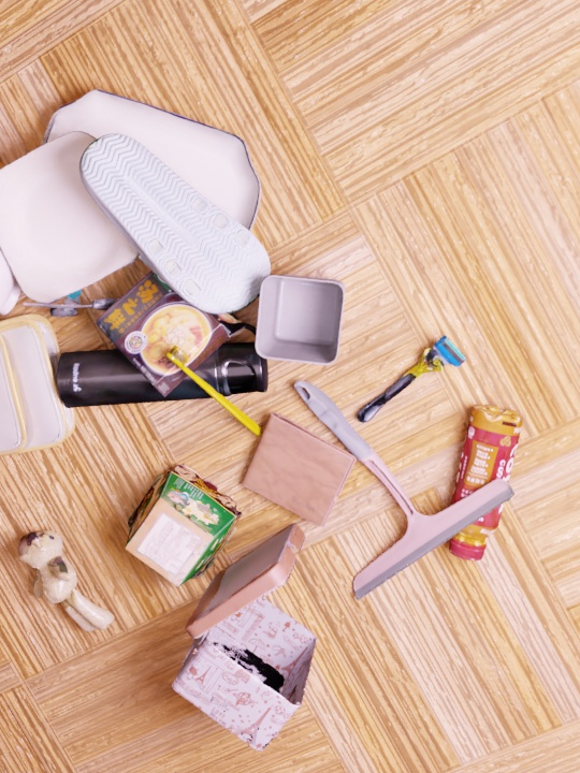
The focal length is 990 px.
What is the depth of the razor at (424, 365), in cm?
113.5
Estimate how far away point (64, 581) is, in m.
1.21
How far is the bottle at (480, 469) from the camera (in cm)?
112.1
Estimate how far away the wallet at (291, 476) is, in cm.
116.2
